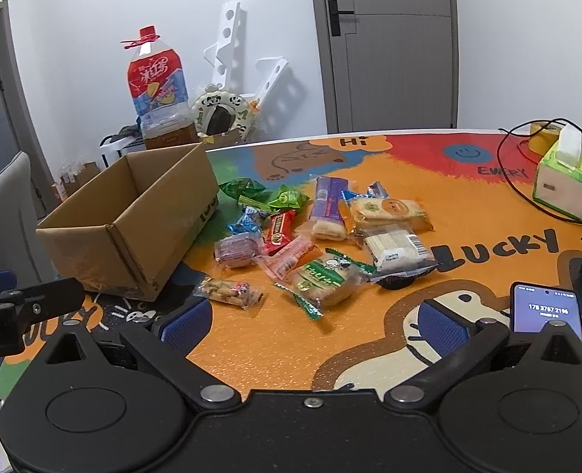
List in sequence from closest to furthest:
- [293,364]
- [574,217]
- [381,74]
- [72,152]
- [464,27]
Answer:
[293,364], [574,217], [464,27], [381,74], [72,152]

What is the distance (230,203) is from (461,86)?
1.819 metres

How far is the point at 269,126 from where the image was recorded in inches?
78.81

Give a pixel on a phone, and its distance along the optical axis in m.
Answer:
[548, 312], 0.206 m

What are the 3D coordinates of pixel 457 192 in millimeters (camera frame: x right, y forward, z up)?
(228, 400, 60)

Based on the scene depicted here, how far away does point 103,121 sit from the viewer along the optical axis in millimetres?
2064

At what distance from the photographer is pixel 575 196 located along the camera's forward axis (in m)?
0.291

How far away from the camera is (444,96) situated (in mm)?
1735

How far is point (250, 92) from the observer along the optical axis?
6.074 ft

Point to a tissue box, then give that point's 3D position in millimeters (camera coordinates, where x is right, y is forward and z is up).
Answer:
(570,180), at (349, 288, 67)

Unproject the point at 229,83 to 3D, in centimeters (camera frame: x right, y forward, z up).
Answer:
(-37.6, 175.4, 90.1)

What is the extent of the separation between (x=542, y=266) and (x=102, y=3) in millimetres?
2590

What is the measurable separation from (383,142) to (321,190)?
0.841 feet

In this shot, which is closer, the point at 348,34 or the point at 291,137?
the point at 348,34

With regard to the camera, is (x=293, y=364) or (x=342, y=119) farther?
(x=342, y=119)

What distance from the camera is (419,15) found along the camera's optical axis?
1.460 meters

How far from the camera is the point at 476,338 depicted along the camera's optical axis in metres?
0.075

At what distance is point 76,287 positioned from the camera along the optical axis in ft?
0.495

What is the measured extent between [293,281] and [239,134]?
159.7 cm

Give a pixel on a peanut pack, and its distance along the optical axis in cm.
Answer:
(228, 291), 29.4 cm
